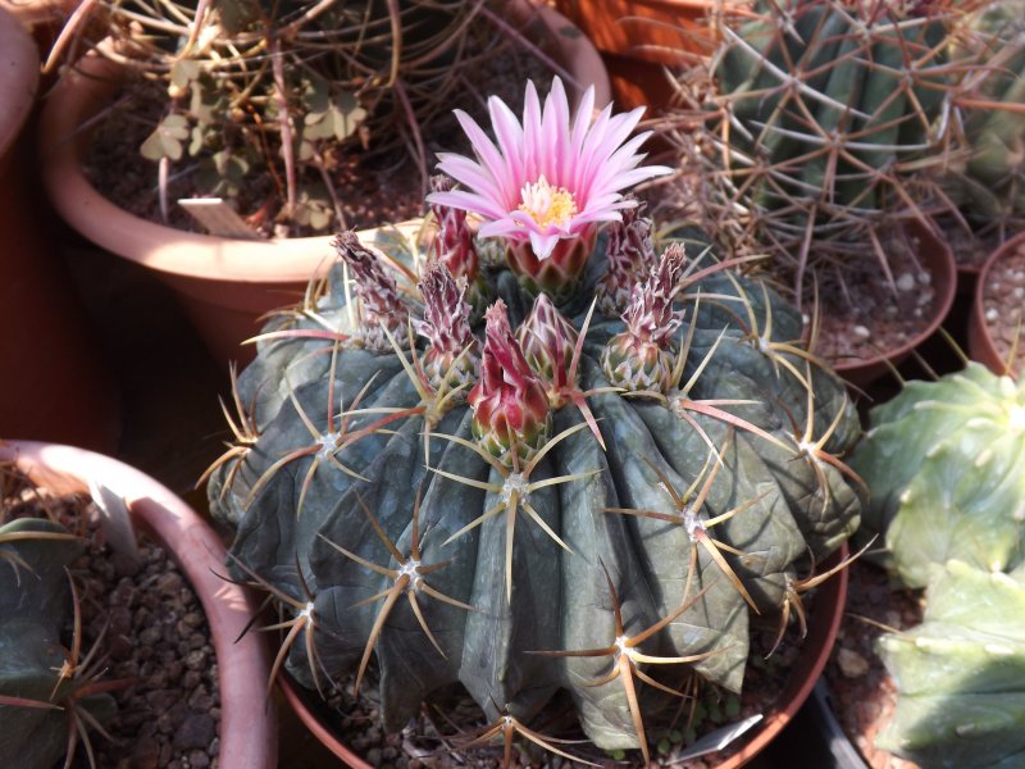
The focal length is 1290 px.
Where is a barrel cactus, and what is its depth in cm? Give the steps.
Location: (536, 449)
Edge pixels: (233, 562), (802, 351)
Span in the image = √((802 − 233)² + (562 − 351)²) = 607 px
True span ≈ 10.9 cm
Distance from the camera = focal length × true span / span in the image = 1290 × 10.9 / 607 = 23.2 cm
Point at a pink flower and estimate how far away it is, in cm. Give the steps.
Location: (549, 171)
Edge pixels: (428, 196), (669, 168)
Span in the image = √((669 − 428)² + (196 − 168)²) = 243 px
True span ≈ 4.5 cm
Distance from the camera = focal length × true span / span in the image = 1290 × 4.5 / 243 = 23.9 cm
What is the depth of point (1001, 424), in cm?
28.6
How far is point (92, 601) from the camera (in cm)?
27.1
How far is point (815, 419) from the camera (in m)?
0.253
